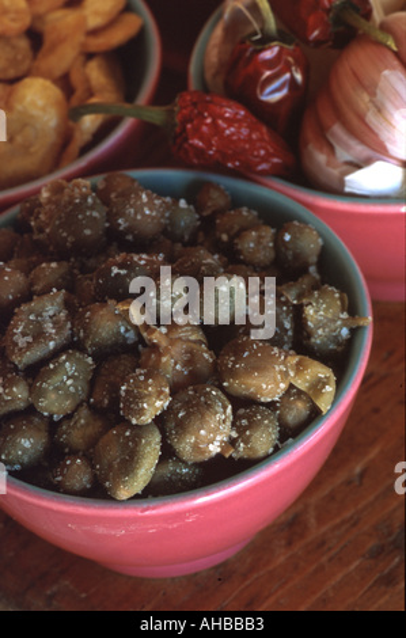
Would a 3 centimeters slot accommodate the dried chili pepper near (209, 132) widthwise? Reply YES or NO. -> YES.
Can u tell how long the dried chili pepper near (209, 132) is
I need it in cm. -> Probably 4.9 centimeters.
